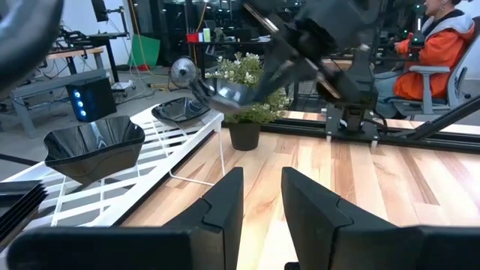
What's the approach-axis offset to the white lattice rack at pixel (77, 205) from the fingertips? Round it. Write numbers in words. nine centimetres
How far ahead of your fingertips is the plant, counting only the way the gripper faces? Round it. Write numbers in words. forty-three centimetres
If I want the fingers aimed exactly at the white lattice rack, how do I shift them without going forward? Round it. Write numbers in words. sixteen centimetres left, eight centimetres down
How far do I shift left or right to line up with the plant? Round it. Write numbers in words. one centimetre left
